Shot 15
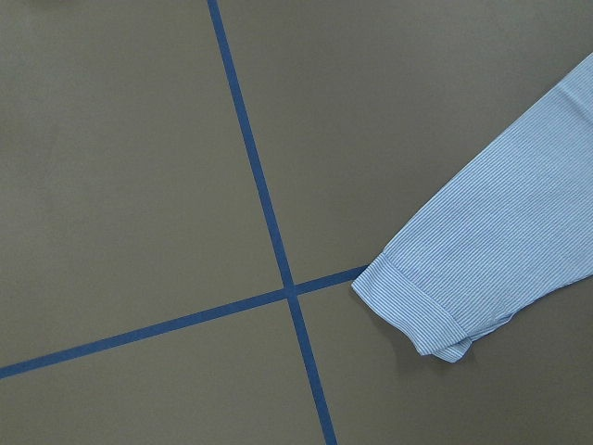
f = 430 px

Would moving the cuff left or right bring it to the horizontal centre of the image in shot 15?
left
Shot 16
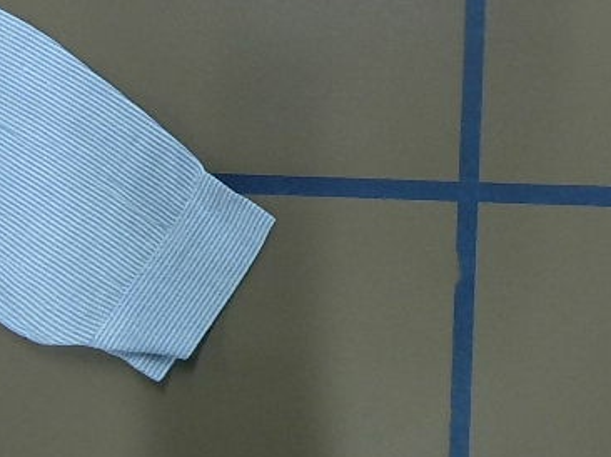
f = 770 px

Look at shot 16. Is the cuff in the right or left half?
left
